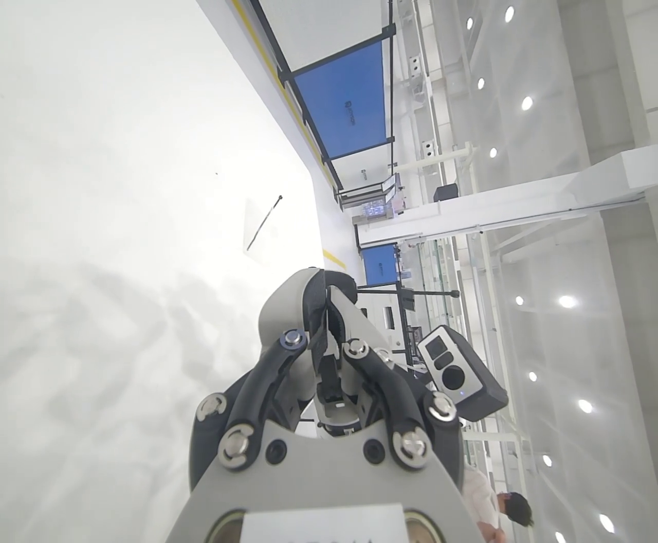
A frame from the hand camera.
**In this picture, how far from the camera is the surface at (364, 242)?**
About 3.87 m.

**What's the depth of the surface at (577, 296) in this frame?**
About 2.94 m.

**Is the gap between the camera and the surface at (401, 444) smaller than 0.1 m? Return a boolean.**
True

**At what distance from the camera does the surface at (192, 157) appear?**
About 0.24 m.

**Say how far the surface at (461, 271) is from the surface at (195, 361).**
About 5.52 m.

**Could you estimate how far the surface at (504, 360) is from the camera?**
About 4.27 m.

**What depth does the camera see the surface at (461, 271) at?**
About 4.86 m.

